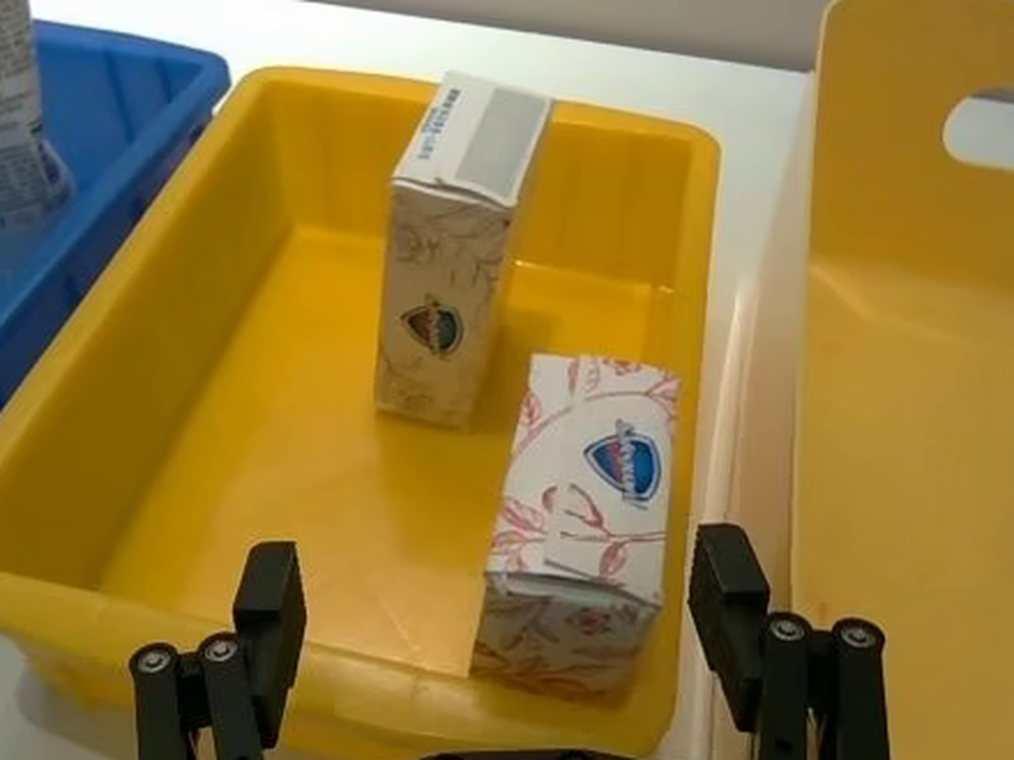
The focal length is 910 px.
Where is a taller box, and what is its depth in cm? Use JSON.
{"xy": [459, 242], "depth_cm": 24.6}
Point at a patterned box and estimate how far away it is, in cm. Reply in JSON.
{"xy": [584, 519], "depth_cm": 16.9}
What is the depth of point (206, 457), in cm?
30.4
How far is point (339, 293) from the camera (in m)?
0.353
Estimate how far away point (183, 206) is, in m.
0.284
